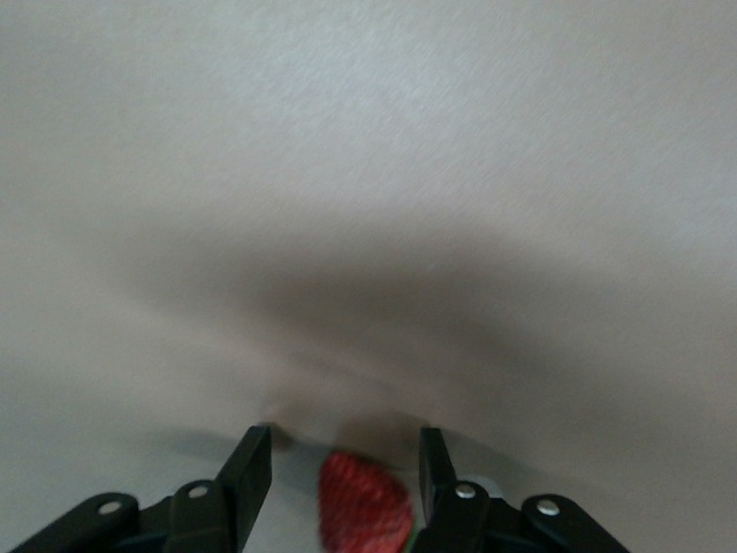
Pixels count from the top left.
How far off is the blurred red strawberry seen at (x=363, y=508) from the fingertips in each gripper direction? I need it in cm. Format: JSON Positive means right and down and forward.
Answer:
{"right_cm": 0.8, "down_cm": 0.8, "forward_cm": -2.3}
